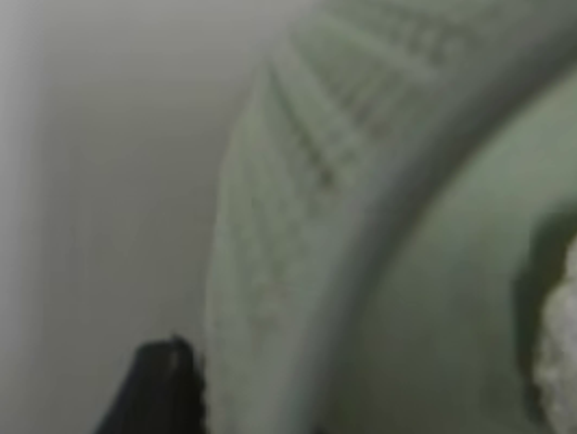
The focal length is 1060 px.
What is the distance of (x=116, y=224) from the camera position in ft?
0.567

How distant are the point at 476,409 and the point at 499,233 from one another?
0.087 ft

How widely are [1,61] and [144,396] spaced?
0.260ft

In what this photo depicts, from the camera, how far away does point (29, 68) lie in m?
0.164

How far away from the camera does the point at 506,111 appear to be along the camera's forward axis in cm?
15.2

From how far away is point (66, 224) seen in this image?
17.1cm

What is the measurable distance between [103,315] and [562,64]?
0.082 metres

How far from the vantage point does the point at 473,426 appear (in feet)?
0.536

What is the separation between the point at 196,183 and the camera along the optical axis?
174 mm

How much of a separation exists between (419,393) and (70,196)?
0.062 meters

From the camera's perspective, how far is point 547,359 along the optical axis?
0.161 m

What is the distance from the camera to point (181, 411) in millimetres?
102

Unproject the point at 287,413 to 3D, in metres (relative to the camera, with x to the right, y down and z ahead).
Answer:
(0.000, 0.018, 0.102)

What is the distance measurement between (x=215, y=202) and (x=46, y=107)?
32 mm

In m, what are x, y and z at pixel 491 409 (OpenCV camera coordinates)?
(0.030, 0.028, 0.164)

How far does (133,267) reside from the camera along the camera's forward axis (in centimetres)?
17.5

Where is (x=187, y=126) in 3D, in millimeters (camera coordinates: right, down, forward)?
(-16, -15, 172)

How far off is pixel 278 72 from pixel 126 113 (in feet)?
0.083
